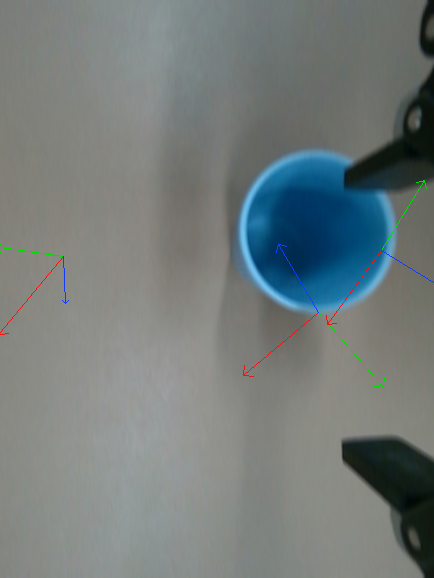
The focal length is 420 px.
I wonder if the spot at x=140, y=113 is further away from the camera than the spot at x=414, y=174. Yep
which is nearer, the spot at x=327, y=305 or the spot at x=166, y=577 The spot at x=327, y=305
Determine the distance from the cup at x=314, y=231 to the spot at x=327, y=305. Roughly 9.6 cm
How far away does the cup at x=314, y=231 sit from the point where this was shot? Roughly 29.3 cm
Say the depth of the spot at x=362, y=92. Roughly 32.5 cm
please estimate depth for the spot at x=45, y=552 Roughly 29.0 cm
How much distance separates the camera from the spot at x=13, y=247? Roughly 29.1 cm
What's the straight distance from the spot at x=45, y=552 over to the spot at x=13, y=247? Roughly 21.5 cm
